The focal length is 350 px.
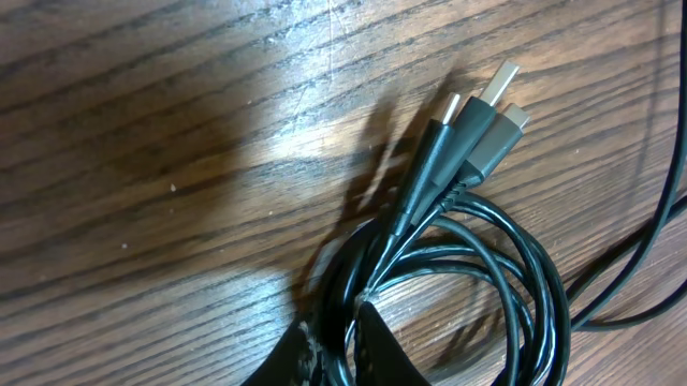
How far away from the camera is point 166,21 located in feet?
0.25

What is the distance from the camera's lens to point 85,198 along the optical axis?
8.1cm

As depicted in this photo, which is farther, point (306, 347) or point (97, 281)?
point (97, 281)

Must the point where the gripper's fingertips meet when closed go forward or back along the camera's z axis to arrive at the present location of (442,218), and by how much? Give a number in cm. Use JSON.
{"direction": "forward", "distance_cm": 1.9}

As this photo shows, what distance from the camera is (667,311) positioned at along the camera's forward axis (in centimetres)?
21.4

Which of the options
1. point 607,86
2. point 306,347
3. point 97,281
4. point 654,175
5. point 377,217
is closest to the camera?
point 306,347

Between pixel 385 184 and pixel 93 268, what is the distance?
0.08 m

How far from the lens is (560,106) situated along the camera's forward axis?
126 millimetres

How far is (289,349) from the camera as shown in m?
0.07

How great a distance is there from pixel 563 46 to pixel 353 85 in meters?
0.08

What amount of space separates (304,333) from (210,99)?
0.192 feet

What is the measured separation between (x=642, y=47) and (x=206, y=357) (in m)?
0.19

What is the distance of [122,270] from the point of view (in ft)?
0.29

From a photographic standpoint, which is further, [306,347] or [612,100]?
[612,100]

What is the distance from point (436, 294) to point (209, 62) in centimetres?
11.1

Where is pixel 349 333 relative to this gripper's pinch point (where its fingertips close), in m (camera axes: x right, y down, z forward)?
(0.002, 0.007, 0.007)

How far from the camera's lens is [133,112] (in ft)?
0.26

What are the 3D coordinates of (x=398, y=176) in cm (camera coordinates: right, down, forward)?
(1.7, -0.5, 11.1)

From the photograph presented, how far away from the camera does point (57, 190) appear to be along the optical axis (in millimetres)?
79

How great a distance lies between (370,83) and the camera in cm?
9.7

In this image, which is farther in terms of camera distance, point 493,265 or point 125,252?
point 493,265

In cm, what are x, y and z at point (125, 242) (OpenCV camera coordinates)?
(-5.6, 1.2, 8.8)

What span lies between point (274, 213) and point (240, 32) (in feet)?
0.16

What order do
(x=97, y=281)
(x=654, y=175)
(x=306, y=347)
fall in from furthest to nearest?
1. (x=654, y=175)
2. (x=97, y=281)
3. (x=306, y=347)

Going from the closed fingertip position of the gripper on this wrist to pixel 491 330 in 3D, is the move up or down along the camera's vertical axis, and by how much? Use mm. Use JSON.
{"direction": "down", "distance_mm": 28}

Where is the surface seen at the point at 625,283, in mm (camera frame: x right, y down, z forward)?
(137, 44, 169)

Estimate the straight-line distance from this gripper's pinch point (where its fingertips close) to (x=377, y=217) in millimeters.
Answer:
33
